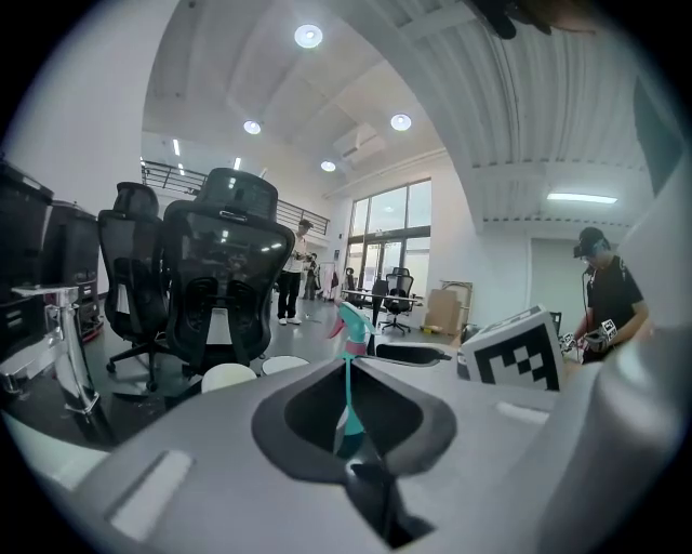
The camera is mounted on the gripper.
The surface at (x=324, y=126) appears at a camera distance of 399 cm.
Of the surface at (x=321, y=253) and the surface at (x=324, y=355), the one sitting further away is the surface at (x=321, y=253).
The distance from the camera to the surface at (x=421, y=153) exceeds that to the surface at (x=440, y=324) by 58 cm.
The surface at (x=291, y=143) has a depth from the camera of 474 cm.
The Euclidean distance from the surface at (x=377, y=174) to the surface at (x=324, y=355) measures 545 cm.
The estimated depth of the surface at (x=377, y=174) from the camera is 483 cm.
